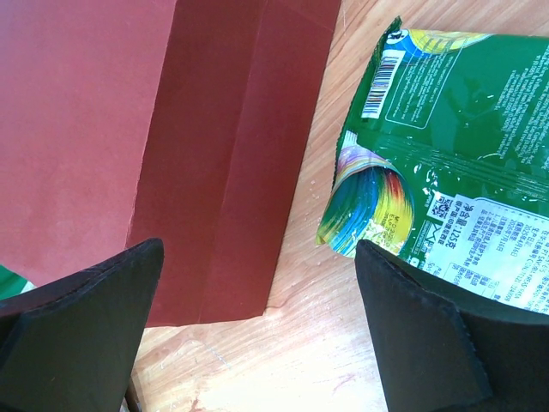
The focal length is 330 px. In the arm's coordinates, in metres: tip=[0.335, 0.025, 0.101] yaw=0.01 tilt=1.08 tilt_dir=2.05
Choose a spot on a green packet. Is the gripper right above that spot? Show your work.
Green packet: pixel (441, 179)
Going straight down, the gripper lands at: (326, 240)
Offset right in the image ≈ 0.062 m
Offset up in the image ≈ 0.030 m
Image right, in the arm's axes = (cos(yaw), sin(yaw)) = (cos(0.01), sin(0.01)) = (1.000, 0.010)
Image up, in the arm's axes = (-sin(yaw), cos(yaw)) = (-0.010, 1.000)
Move = offset right × image right + offset up × image up = 0.062 × (1.000, 0.010) + 0.030 × (-0.010, 1.000) = (0.062, 0.031) m
Target = tip + move = (0.335, 0.025) + (0.062, 0.031) = (0.397, 0.056) m
Distance to move = √(0.062² + 0.031²) = 0.069 m
Lined up (within 0.02 m)? 0.069 ≥ 0.02, so no
